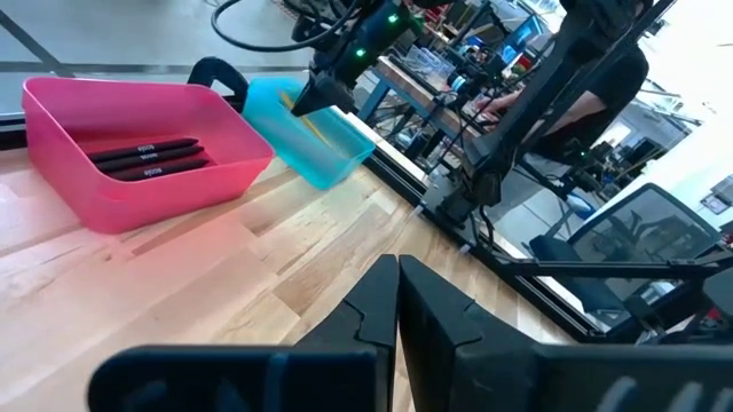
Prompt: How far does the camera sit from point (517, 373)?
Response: 0.041m

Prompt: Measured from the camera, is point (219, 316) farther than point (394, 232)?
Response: nope

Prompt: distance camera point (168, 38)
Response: 2.490m

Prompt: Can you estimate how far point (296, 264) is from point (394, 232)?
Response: 0.210m

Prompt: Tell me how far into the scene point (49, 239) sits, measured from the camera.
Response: 0.271m

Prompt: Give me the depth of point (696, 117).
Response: 3.541m

